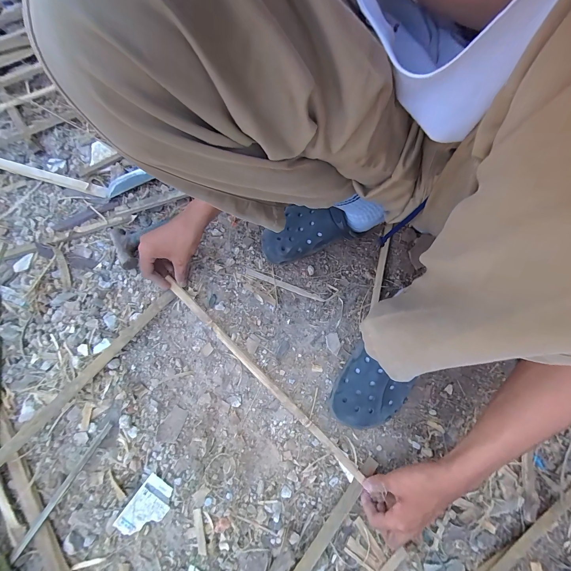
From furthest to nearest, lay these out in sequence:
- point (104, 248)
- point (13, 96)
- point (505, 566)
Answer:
1. point (13, 96)
2. point (104, 248)
3. point (505, 566)

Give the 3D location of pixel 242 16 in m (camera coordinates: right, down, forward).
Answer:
(-0.024, -0.148, 0.150)

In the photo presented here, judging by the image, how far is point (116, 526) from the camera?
1.412ft

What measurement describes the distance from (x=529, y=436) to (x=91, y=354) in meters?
0.653

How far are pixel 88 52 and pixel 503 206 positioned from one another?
208mm

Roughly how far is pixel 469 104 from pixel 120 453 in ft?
2.114

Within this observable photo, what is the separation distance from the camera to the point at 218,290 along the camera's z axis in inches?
21.27

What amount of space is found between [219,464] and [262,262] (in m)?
0.369

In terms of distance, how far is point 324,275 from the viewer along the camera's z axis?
562 mm

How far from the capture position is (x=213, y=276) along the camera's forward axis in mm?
554

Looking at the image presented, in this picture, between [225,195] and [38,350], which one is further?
[38,350]

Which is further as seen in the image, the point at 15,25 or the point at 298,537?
the point at 15,25

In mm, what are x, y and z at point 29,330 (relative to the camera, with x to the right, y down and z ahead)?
(-466, 83, 498)

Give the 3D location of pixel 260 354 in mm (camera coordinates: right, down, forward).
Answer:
(-48, 130, 517)

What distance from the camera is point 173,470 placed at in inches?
18.04

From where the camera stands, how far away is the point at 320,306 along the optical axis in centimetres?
54.2

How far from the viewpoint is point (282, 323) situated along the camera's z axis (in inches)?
20.98

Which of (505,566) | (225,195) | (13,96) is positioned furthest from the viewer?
(13,96)

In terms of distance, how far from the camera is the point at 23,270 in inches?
21.45

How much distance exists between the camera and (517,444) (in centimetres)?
31.7

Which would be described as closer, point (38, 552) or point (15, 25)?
point (38, 552)

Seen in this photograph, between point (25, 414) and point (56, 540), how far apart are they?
0.203 m

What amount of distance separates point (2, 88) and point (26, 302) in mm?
614
